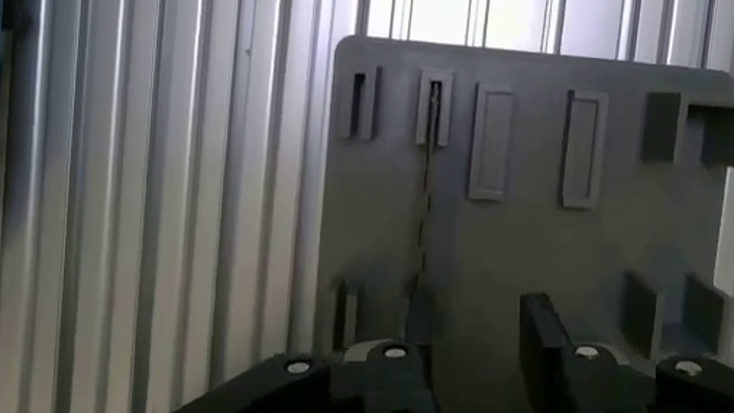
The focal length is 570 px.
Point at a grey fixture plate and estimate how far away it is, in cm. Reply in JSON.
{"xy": [578, 167], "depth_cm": 28.6}
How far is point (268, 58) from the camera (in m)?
0.29
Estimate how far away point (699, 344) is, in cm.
27.5
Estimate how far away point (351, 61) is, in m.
0.29
